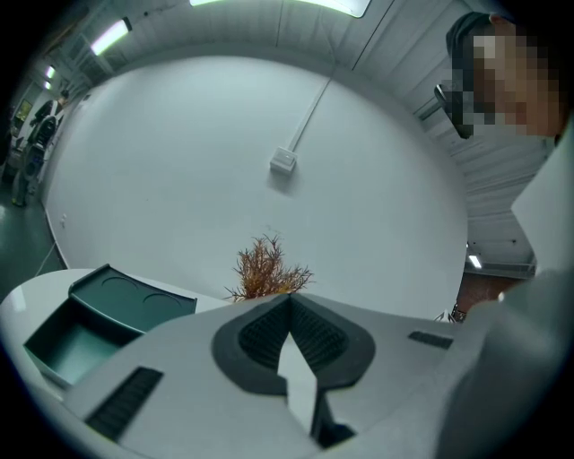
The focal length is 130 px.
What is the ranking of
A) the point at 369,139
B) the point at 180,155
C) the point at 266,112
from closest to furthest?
the point at 180,155
the point at 266,112
the point at 369,139

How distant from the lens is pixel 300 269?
0.51 m

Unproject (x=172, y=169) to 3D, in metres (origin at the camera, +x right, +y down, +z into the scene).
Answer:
(-0.500, -0.256, 0.459)

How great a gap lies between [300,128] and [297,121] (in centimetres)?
4.9

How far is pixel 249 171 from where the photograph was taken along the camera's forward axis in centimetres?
50.5

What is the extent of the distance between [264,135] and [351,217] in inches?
20.55

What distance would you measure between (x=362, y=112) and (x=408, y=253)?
87.9 centimetres

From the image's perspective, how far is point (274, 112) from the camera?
0.54 m

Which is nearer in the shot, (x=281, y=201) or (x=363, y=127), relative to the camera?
(x=281, y=201)

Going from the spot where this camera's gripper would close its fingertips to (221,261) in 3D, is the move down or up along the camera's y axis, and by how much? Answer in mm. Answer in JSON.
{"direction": "down", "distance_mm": 70}

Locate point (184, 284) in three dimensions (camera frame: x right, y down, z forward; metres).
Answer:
(-0.407, 0.223, 0.437)

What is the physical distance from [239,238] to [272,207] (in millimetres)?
169

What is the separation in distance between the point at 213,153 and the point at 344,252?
2.271 feet

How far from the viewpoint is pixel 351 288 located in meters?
0.53

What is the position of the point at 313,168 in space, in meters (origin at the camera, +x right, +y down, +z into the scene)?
(0.111, -0.253, 0.543)

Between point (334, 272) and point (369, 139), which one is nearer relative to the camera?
point (334, 272)

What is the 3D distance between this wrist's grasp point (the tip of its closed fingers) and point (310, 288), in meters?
0.45

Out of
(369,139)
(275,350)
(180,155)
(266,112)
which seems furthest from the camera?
(369,139)

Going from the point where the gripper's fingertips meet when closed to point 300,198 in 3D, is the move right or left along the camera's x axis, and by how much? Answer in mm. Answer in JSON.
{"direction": "right", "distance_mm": 42}

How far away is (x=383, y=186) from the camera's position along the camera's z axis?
1.939 ft

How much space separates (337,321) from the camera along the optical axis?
66mm

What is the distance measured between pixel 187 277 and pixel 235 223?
28.9cm

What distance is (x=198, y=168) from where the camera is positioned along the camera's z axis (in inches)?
18.77

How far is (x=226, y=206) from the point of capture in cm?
48.4

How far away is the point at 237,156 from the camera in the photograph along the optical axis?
502 millimetres

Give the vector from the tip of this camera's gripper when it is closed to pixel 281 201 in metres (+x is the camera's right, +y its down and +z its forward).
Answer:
(-0.032, -0.158, 0.405)
